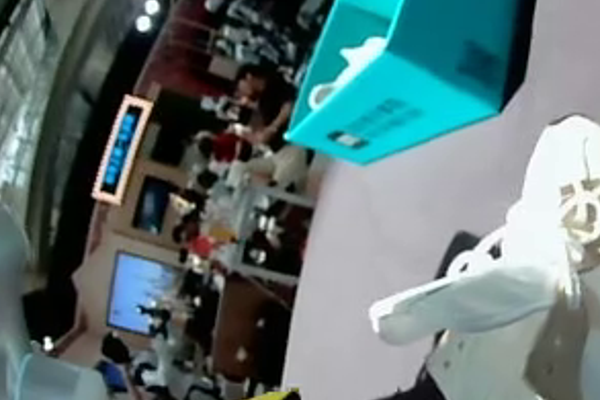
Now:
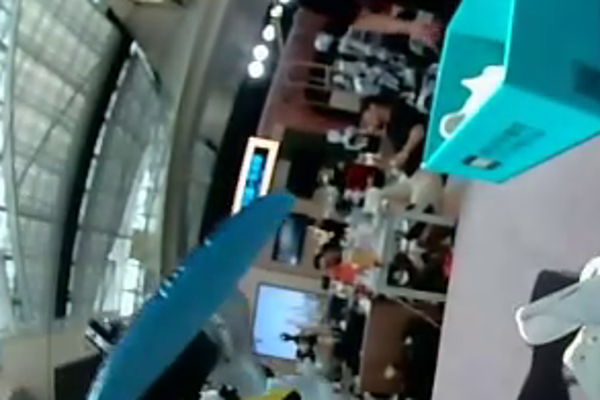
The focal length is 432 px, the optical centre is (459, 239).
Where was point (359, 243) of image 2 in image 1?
[218, 216]
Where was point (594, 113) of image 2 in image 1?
[479, 98]
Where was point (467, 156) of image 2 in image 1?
[334, 131]
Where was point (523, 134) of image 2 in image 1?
[397, 112]
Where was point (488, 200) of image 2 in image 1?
[350, 181]
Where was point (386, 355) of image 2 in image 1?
[238, 337]
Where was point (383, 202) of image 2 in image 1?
[246, 175]
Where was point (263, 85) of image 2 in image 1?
[147, 40]
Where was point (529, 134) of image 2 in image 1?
[404, 113]
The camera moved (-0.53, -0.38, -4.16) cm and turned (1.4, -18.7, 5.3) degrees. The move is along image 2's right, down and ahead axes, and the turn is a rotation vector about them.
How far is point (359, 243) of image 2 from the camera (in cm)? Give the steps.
Match in image 1: (218, 216)
Lens distortion: too large to triangulate
Depth ~ 293.7 cm
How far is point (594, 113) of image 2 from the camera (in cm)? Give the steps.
Match in image 1: (479, 98)
Lens distortion: too large to triangulate
Depth ~ 43.4 cm
